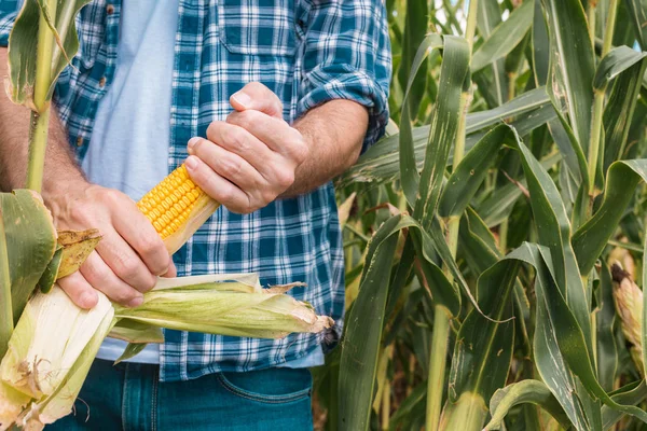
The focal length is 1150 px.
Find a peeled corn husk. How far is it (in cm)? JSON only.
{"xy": [629, 311], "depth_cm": 177.8}
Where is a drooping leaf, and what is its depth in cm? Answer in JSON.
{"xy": [388, 147], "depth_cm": 178.7}
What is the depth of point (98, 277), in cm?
136.3
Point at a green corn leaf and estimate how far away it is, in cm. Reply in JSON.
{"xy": [555, 236], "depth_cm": 157.7}
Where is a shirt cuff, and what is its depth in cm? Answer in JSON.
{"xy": [348, 91], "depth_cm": 168.8}
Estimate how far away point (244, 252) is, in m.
1.693
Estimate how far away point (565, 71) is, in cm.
163.9
